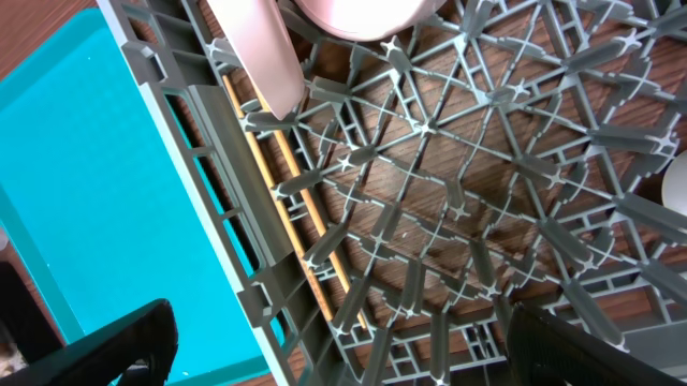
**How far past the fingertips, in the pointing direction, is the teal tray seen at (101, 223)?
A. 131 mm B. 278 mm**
B.

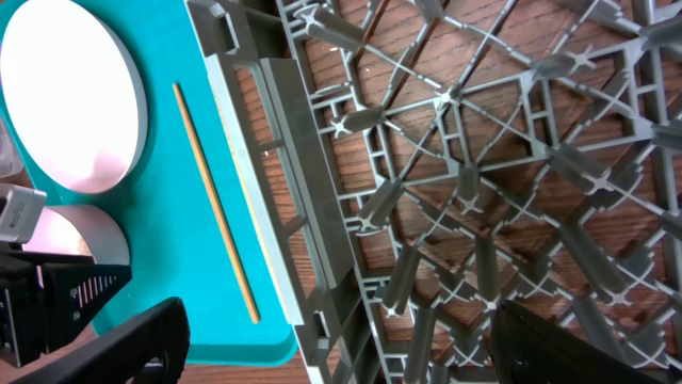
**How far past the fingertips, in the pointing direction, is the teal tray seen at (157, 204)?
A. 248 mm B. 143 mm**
A.

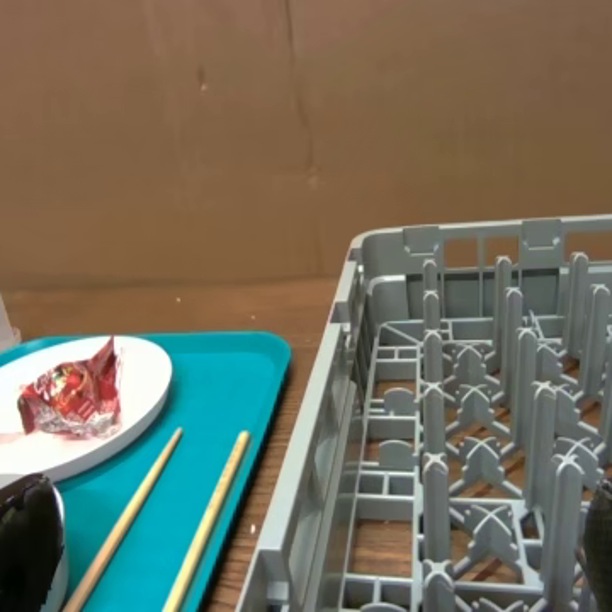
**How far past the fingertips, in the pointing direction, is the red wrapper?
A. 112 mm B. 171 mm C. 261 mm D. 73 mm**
C.

